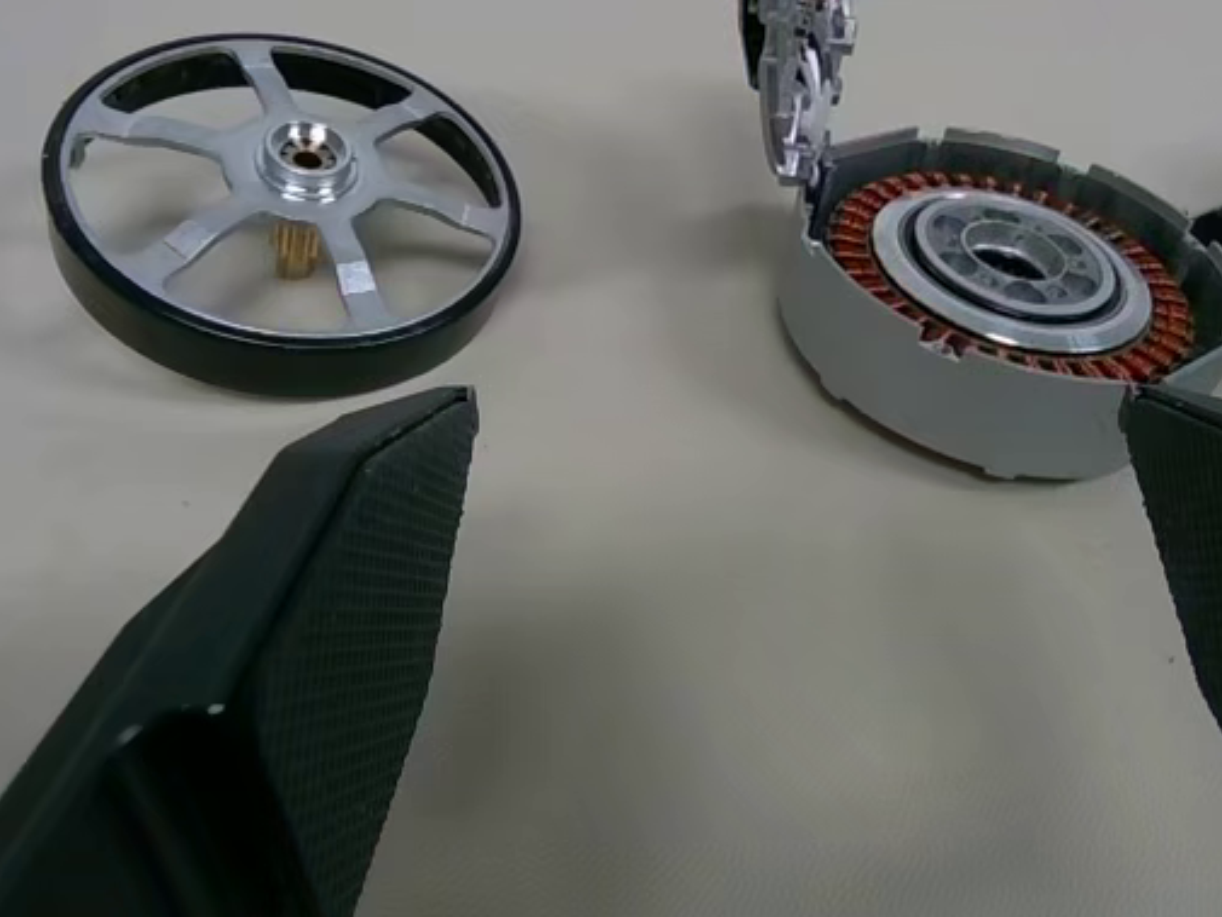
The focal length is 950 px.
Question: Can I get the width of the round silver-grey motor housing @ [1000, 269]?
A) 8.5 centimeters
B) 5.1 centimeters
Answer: A)

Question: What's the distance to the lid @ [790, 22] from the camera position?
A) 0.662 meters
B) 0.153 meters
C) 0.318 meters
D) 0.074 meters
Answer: B)

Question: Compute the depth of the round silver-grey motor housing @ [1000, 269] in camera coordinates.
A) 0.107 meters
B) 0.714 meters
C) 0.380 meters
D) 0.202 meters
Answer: D)

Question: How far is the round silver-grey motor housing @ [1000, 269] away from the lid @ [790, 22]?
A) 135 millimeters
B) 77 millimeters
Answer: B)

